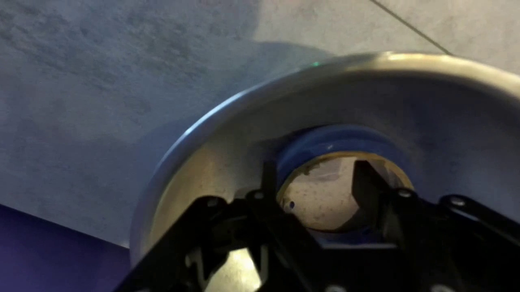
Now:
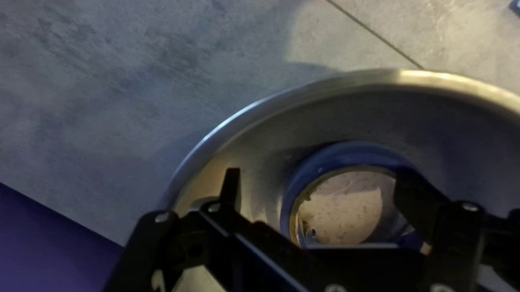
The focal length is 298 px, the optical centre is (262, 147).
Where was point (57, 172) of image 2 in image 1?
[44, 181]
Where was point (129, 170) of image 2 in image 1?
[124, 171]
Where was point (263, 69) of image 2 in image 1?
[263, 53]
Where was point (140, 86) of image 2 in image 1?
[127, 81]
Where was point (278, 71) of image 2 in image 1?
[279, 53]
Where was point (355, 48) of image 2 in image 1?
[360, 23]
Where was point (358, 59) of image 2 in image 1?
[364, 34]
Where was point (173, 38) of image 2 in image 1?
[159, 24]
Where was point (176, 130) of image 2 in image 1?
[172, 125]
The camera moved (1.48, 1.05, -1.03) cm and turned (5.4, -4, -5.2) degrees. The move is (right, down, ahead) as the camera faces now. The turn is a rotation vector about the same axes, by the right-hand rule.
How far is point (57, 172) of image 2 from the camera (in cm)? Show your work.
Same point in image 1: (44, 181)
Lens distortion: small
Without the rotation = (44, 181) rotated by (-5.4, 4, 5.2) degrees = (69, 189)
Disparity in y = 189 - 172 = 17 px
Pixels from centre = 189 - 147 = 42 px
Depth = (focal length * move down - pixels from centre * move ahead) / disparity = (298 * 1.05 - 42 * (-1.03)) / 17 = (312.9 - (-43.26)) / 17 = 356.16 / 17 = 21.0 cm
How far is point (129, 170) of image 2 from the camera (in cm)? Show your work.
Same point in image 1: (124, 171)
Lens distortion: small
Without the rotation = (124, 171) rotated by (-5.4, 4, 5.2) degrees = (144, 187)
Disparity in y = 187 - 170 = 17 px
Pixels from centre = 187 - 147 = 40 px
Depth = (focal length * move down - pixels from centre * move ahead) / disparity = (298 * 1.05 - 40 * (-1.03)) / 17 = (312.9 - (-41.2)) / 17 = 354.1 / 17 = 20.8 cm
